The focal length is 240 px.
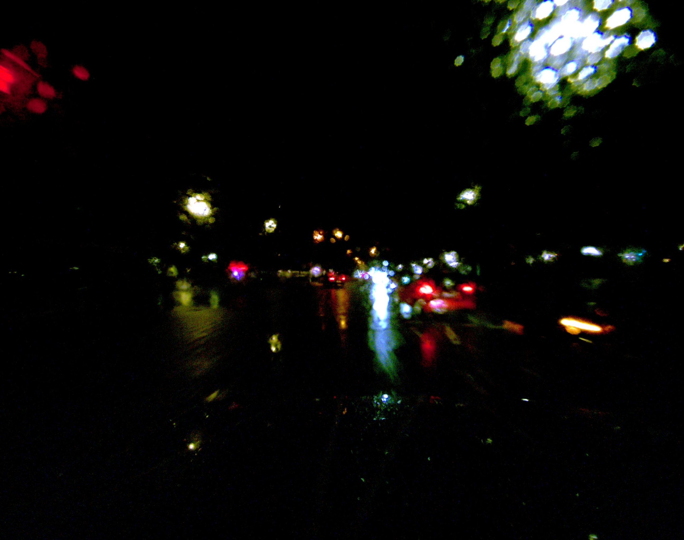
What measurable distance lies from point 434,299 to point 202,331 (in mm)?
6820

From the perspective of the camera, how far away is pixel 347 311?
988cm

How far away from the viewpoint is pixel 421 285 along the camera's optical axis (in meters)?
7.60

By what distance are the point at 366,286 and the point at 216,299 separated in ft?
39.9

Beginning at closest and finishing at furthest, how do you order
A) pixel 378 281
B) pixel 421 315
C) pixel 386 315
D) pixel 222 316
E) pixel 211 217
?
pixel 421 315
pixel 386 315
pixel 222 316
pixel 378 281
pixel 211 217

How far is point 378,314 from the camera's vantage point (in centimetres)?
884

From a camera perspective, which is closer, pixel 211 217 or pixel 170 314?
pixel 170 314

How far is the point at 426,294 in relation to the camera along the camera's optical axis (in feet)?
23.3

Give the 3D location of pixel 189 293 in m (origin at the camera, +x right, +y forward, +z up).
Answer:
(-13.87, 21.61, -1.87)

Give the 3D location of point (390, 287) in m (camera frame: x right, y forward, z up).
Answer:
(4.07, 20.76, -1.26)

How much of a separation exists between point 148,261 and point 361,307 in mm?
9224

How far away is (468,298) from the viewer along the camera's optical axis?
7061 mm

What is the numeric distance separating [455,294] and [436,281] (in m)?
0.64

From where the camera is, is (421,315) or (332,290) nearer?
(421,315)

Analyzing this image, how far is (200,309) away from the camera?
1215 centimetres

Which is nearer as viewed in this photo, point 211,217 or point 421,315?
point 421,315

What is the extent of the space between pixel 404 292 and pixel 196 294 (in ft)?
60.6

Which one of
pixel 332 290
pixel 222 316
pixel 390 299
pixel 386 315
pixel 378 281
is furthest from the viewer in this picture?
pixel 378 281

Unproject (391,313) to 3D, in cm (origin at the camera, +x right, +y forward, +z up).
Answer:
(180, 897, -153)

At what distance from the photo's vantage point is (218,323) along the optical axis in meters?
8.01

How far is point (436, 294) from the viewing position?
706cm

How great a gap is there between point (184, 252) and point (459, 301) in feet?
244

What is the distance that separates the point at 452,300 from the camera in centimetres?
690
